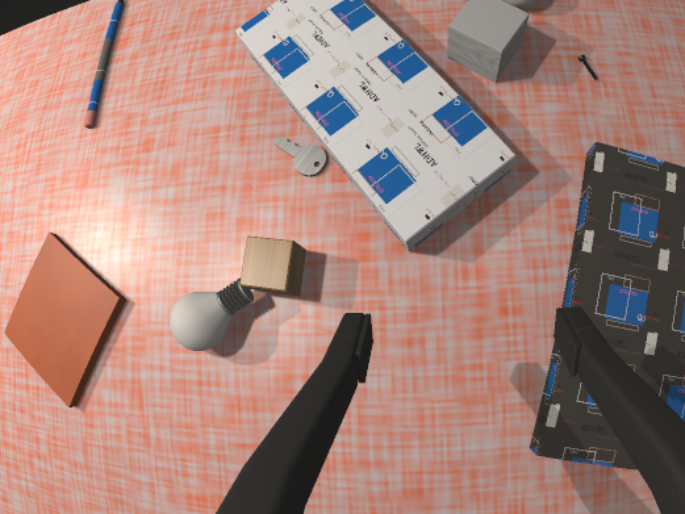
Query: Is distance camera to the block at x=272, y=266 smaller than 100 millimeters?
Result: No
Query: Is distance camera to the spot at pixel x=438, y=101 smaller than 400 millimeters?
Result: Yes
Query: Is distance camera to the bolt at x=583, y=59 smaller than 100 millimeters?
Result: No
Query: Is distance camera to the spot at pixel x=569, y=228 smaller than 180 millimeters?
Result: No
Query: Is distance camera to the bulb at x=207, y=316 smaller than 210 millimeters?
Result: No
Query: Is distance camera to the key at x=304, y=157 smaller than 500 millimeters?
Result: Yes
